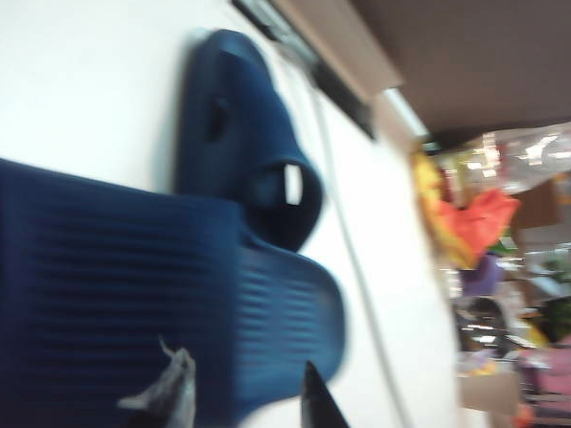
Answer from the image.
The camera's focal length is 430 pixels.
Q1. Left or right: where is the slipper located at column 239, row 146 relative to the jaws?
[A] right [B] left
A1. B

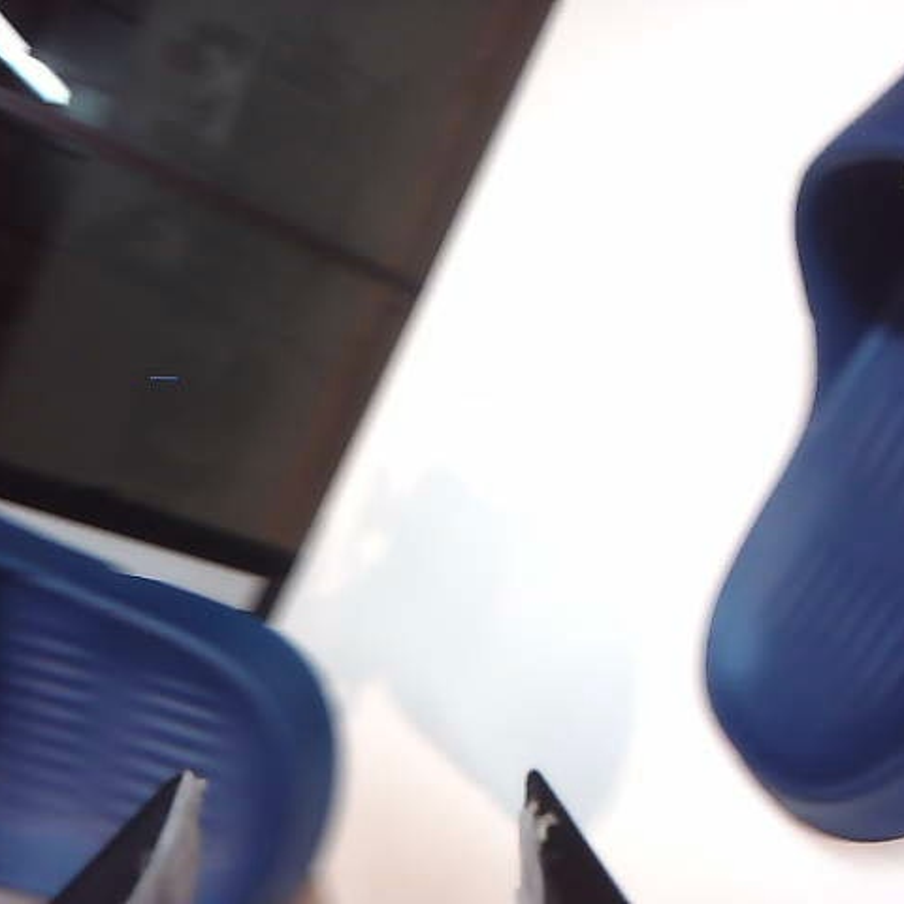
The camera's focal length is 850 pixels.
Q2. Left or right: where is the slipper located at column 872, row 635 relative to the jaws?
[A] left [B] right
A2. B

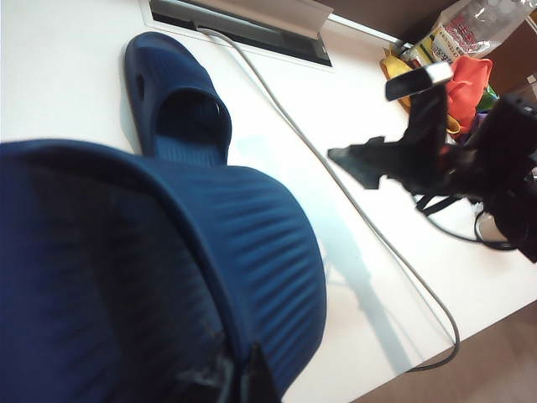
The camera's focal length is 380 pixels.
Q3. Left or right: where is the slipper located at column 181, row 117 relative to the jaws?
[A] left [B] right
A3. A

